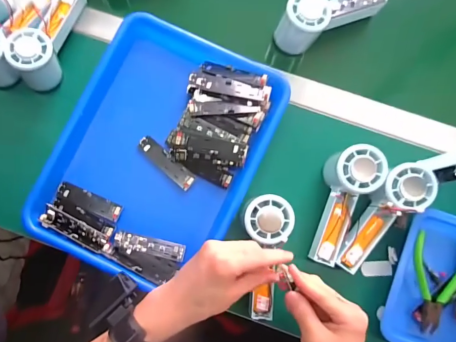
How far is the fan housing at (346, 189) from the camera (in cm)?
41.8
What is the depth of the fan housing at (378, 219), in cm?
40.2
